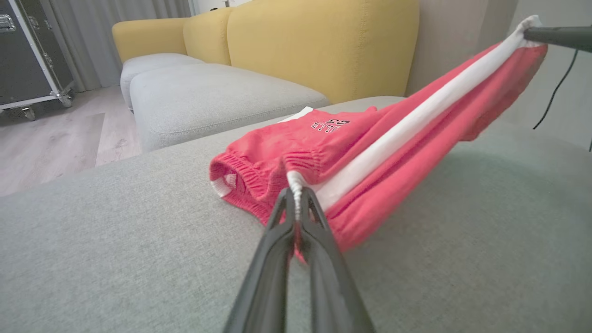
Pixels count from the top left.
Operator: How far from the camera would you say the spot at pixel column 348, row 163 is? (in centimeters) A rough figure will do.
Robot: 14
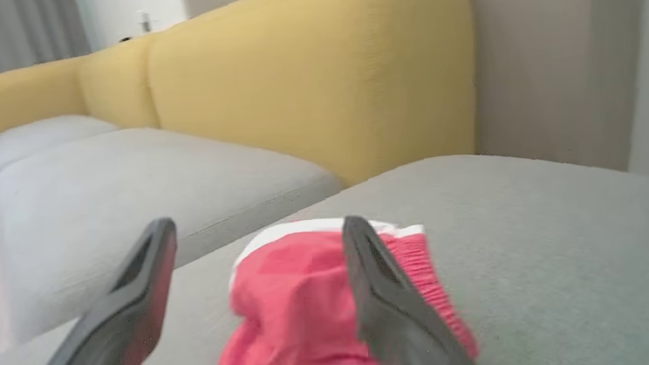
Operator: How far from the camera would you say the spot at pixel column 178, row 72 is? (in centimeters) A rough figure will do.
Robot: 133
